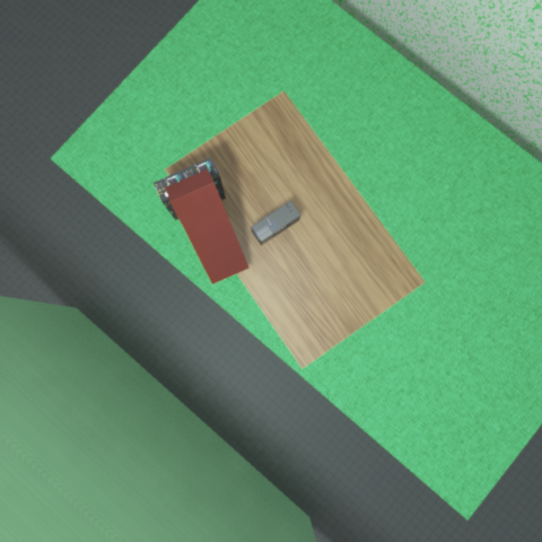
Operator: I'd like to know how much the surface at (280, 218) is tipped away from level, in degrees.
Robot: 1
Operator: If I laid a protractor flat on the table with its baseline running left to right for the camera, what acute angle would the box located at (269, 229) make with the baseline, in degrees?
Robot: 34
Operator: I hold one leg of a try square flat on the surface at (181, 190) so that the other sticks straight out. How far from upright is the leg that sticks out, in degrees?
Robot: 38
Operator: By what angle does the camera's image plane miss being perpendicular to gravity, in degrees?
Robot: 7
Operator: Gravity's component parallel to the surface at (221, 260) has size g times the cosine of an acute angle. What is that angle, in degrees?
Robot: 39
